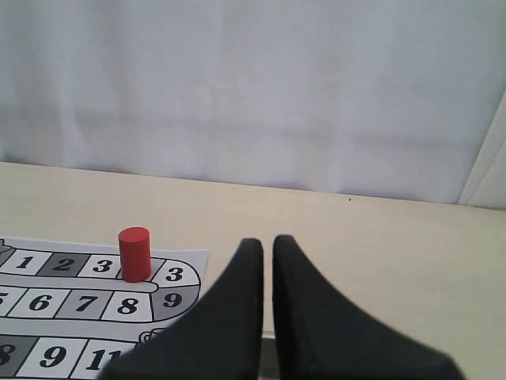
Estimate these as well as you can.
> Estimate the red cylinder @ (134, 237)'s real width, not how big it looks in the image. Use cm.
3.2 cm
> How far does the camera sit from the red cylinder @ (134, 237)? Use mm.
445 mm
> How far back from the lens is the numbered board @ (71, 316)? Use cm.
40.5 cm
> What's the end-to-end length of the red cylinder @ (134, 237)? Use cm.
6.3 cm
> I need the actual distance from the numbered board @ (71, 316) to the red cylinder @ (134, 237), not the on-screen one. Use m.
0.099 m
